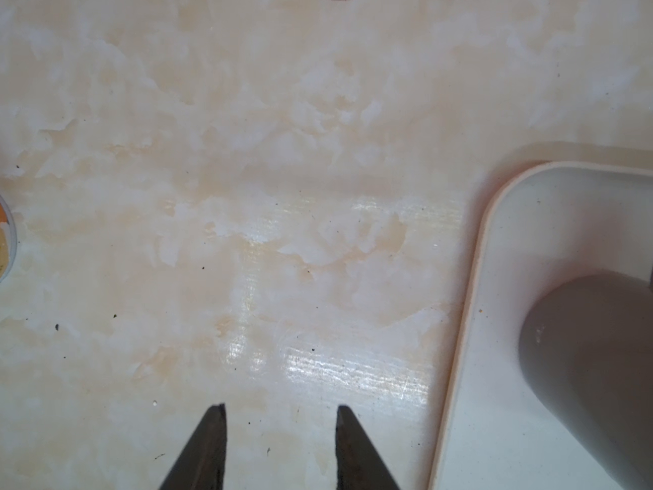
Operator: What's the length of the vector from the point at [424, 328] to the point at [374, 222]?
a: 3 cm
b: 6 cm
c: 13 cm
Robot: b: 6 cm
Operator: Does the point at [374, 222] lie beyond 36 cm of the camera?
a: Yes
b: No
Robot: b: No
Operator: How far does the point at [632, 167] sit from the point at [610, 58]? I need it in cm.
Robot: 5 cm.
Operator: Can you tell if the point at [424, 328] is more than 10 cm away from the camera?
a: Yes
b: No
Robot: a: Yes
